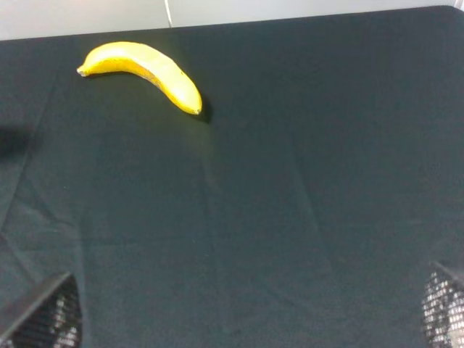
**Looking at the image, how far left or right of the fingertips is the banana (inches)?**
left by 4.1

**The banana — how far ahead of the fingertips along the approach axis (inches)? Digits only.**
17.0

